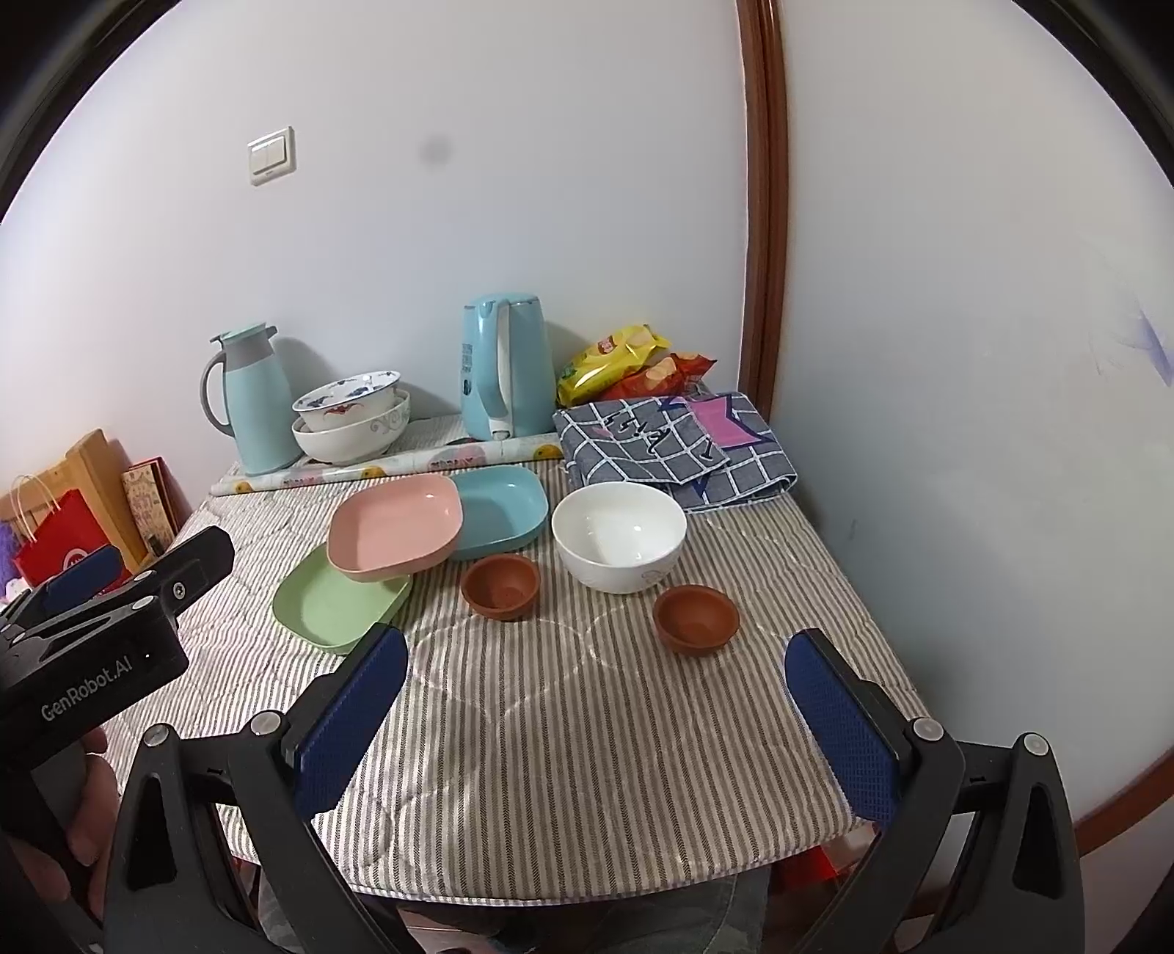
1. Poking the green plate at pixel (338, 602) so it moves away from the image's vertical centre line: right or left side?
right
2. Suppose you trimmed away the right half of the picture. Would most of the pink plate at pixel (397, 529) remain?
yes
3. Would the green plate at pixel (338, 602) mostly fit inside a crop of the image's left half?
yes
